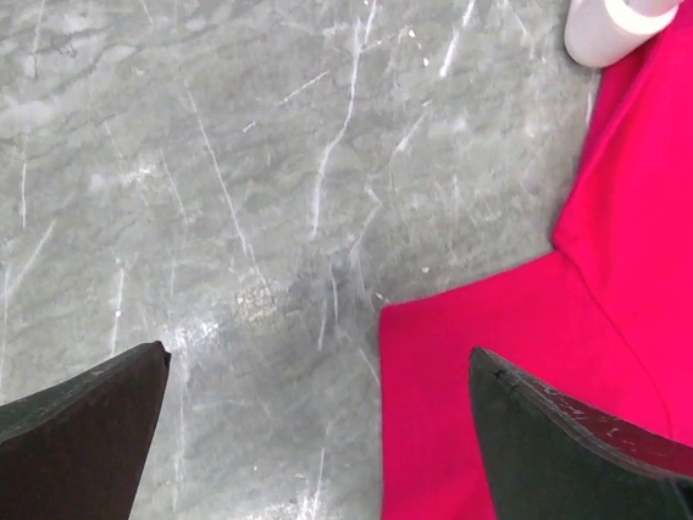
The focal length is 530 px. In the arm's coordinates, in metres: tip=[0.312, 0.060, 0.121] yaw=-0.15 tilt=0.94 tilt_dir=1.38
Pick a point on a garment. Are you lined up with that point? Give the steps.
Garment: pixel (681, 311)
Where the gripper would land if it went straight down: (311, 342)
Error right in the image ≈ 0.182 m
Error up in the image ≈ 0.017 m
Image right, in the arm's axes = (cos(yaw), sin(yaw)) = (cos(-0.15), sin(-0.15)) = (0.989, -0.149)
Image up, in the arm's axes = (-sin(yaw), cos(yaw)) = (0.149, 0.989)
Move = error right × image right + error up × image up = 0.182 × (0.989, -0.149) + 0.017 × (0.149, 0.989) = (0.183, -0.010) m
Target = tip + move = (0.312, 0.060) + (0.183, -0.010) = (0.495, 0.050) m
Length of the move = √(0.183² + (-0.010)²) = 0.183 m
Lined up (within 0.02 m)? 0.183 ≥ 0.02, so no
